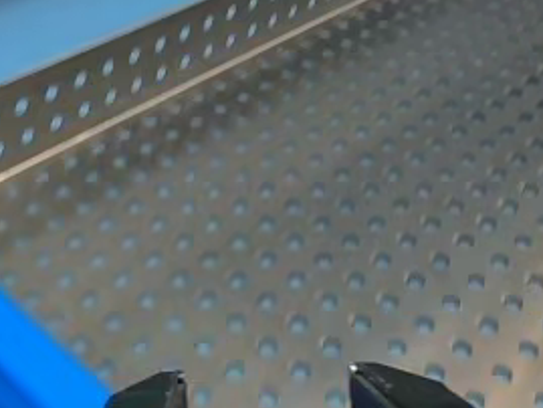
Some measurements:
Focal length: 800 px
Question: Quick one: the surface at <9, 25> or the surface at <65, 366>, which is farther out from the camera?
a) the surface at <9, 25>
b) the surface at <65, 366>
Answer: a

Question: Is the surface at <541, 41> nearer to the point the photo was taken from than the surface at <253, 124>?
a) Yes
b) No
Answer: b

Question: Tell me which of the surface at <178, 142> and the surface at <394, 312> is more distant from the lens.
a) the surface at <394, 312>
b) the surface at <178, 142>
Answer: b

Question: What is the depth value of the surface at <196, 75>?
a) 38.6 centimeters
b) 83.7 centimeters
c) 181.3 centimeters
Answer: a

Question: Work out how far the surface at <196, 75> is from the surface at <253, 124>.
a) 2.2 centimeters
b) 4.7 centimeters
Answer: b

